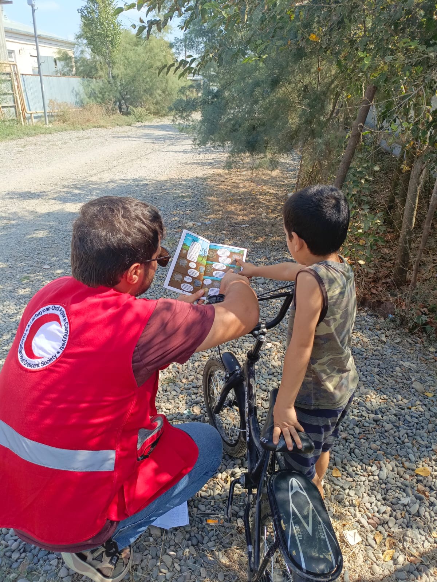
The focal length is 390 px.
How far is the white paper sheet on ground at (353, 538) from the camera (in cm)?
221.9
